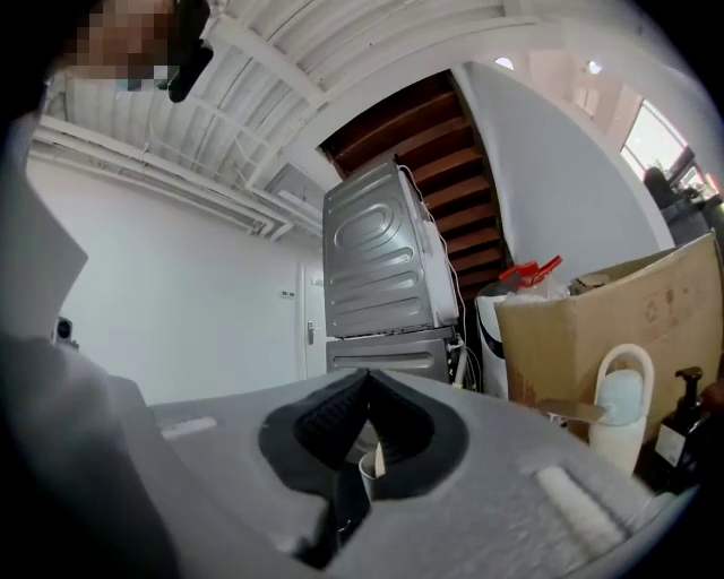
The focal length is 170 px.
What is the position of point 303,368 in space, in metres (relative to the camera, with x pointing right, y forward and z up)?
(-0.851, 2.091, -1.149)

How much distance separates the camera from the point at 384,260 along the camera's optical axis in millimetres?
652

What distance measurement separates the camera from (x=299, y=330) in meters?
2.21

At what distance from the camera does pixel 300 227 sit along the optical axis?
8.223 ft

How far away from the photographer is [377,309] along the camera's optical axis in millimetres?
629

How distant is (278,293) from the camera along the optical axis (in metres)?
2.12

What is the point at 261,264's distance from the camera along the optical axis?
6.588 feet

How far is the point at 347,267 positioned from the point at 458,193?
1381 mm

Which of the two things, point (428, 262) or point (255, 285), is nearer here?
point (428, 262)

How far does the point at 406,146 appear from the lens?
123.3 centimetres

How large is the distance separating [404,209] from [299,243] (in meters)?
2.32

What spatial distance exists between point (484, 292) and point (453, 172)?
1.09 meters

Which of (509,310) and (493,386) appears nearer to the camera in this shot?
(509,310)

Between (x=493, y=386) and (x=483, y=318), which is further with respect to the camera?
(x=483, y=318)

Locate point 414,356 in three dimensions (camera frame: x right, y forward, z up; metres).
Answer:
(0.157, 0.523, -0.242)

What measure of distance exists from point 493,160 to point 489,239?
80.8 centimetres

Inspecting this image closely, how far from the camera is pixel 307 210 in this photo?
75.76 inches
